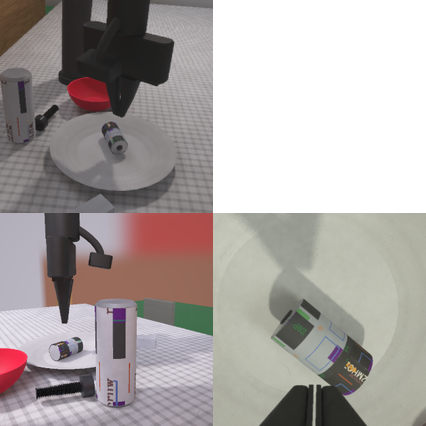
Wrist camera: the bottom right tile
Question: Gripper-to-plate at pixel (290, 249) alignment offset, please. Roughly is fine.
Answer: left by 2 cm, then up by 7 cm

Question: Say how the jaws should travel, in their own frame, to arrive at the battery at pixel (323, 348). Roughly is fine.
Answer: right by 1 cm, then up by 1 cm, then forward by 3 cm

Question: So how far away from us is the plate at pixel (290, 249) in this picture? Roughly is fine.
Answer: about 17 cm

